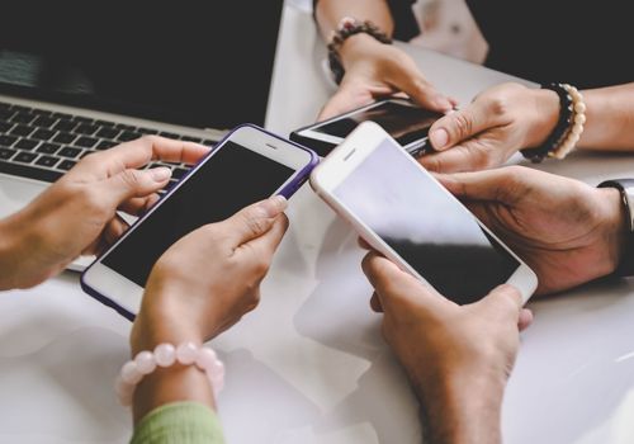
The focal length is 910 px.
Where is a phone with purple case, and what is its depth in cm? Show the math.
Location: (211, 175)
Endpoints: (86, 292), (287, 140)
Span in the image = sqrt((287 - 86)^2 + (292 - 140)^2) = 252 px
Physical span ≈ 16.1 cm
Depth = focal length * physical span / span in the image = 910 * 16.1 / 252 = 58.1 cm
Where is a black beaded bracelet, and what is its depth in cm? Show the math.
Location: (558, 128)
Endpoints: (538, 163), (568, 93)
Span in the image = sqrt((568 - 538)^2 + (163 - 93)^2) = 76 px
Physical span ≈ 5.9 cm
Depth = focal length * physical span / span in the image = 910 * 5.9 / 76 = 70.6 cm
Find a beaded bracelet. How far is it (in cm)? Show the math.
Location: (168, 360)
Endpoints: (117, 378), (218, 359)
Span in the image = sqrt((218 - 117)^2 + (378 - 359)^2) = 103 px
Physical span ≈ 5.4 cm
Depth = focal length * physical span / span in the image = 910 * 5.4 / 103 = 47.7 cm
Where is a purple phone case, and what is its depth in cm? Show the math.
Location: (283, 192)
Endpoints: (85, 291), (298, 143)
Span in the image = sqrt((298 - 85)^2 + (291 - 143)^2) = 259 px
Physical span ≈ 16.5 cm
Depth = focal length * physical span / span in the image = 910 * 16.5 / 259 = 58.0 cm
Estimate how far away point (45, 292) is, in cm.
57.4
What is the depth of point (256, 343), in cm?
56.0
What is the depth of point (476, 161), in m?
0.672
